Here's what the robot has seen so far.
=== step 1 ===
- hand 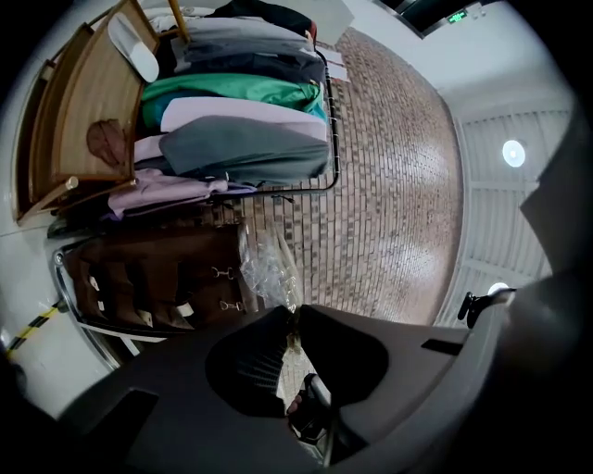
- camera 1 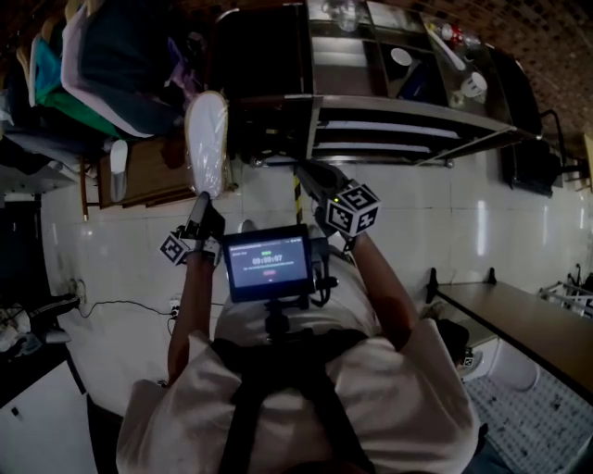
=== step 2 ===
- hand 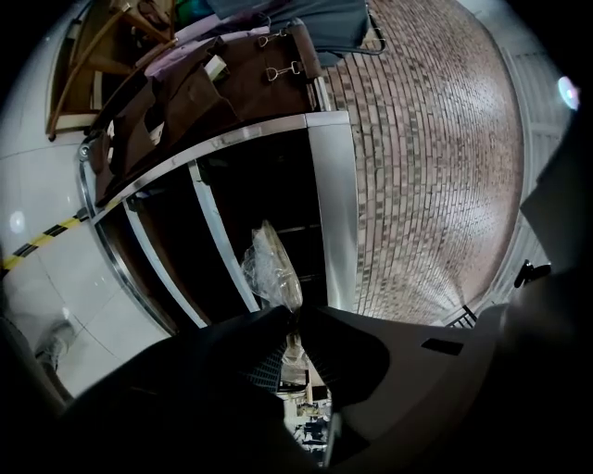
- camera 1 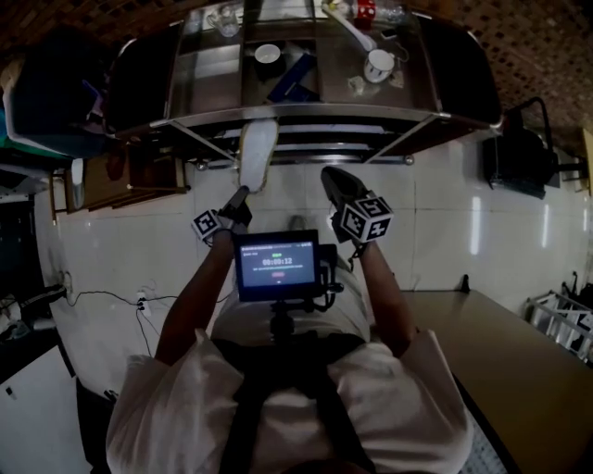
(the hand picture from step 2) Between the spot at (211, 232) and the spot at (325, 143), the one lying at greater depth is the spot at (211, 232).
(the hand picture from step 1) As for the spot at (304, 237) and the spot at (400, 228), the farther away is the spot at (400, 228).
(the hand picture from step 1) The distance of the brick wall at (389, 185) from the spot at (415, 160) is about 65.4 cm.
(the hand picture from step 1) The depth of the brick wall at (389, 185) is 106.8 cm.
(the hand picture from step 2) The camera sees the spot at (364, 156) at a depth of 65.7 cm.
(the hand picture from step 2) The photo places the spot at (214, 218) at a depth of 28.6 cm.
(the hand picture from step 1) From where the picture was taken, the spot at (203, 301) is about 33.0 cm away.
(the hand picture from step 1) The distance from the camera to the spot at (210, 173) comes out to 47.4 cm.
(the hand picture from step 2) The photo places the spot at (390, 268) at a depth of 98.7 cm.
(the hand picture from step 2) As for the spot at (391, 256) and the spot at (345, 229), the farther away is the spot at (391, 256).
